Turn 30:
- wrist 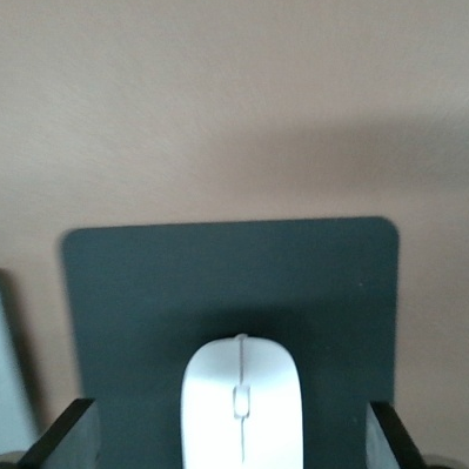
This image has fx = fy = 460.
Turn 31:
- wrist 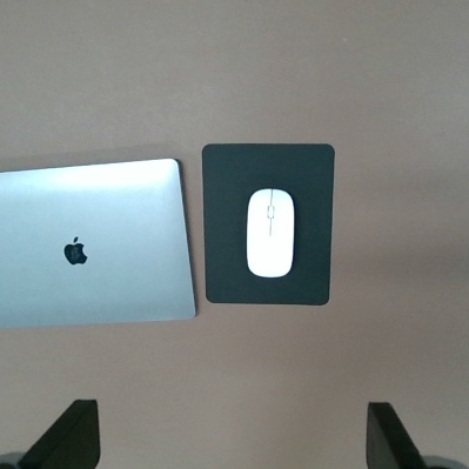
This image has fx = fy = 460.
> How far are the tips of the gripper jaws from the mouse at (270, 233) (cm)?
40.8
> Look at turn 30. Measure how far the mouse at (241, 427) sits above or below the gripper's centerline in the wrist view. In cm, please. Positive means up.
-2.4
